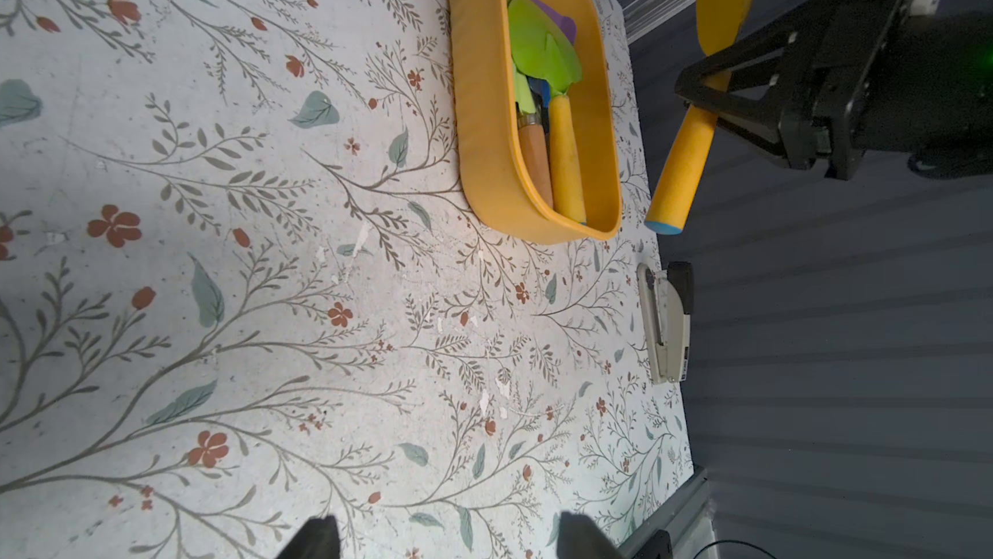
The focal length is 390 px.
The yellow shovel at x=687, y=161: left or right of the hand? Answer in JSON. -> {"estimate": "right"}
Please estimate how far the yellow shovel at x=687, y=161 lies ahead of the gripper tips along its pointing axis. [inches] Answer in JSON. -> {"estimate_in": 9.1}
